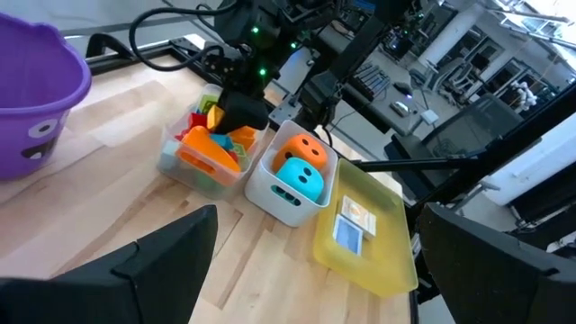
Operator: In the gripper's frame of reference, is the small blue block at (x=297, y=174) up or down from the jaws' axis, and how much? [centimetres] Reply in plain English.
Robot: Move the gripper 13.1 cm down.
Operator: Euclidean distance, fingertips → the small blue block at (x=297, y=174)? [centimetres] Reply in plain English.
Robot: Roughly 39.1 cm.
